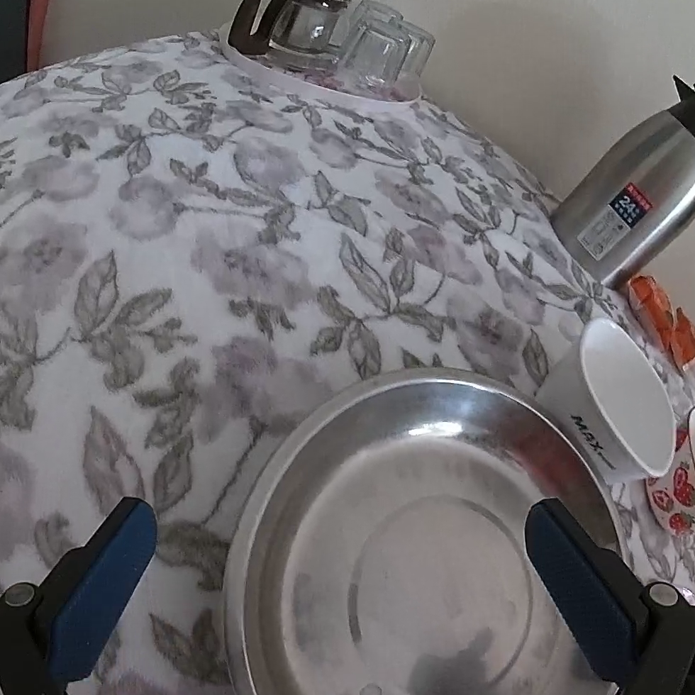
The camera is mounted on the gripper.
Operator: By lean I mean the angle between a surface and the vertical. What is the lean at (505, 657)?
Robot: 90 degrees.
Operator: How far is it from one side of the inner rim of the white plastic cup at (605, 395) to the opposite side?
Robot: 4.2 inches.
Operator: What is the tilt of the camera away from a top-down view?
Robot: 40 degrees.
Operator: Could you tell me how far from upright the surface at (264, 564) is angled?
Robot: 30 degrees.
